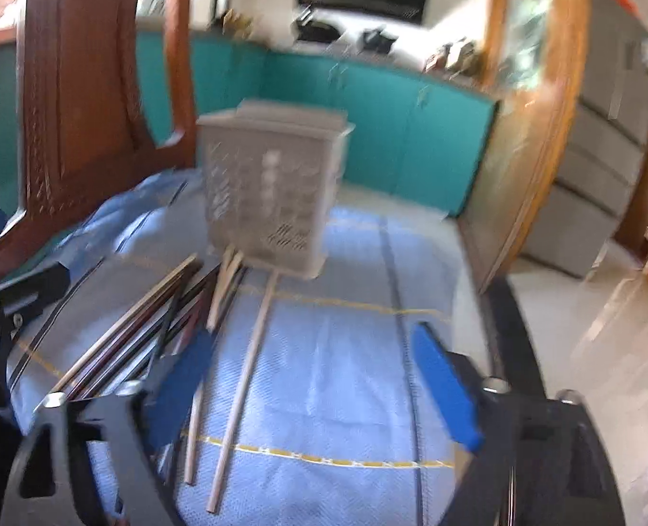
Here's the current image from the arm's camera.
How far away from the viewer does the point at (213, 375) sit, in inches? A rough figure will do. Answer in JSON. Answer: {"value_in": 8}
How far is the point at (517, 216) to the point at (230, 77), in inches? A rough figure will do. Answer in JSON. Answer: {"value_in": 52}
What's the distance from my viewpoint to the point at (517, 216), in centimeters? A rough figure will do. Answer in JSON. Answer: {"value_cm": 88}
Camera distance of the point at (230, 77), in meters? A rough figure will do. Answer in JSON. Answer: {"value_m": 1.09}
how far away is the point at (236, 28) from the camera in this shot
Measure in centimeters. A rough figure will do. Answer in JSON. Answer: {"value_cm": 148}
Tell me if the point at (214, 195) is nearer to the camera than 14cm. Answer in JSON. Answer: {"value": false}
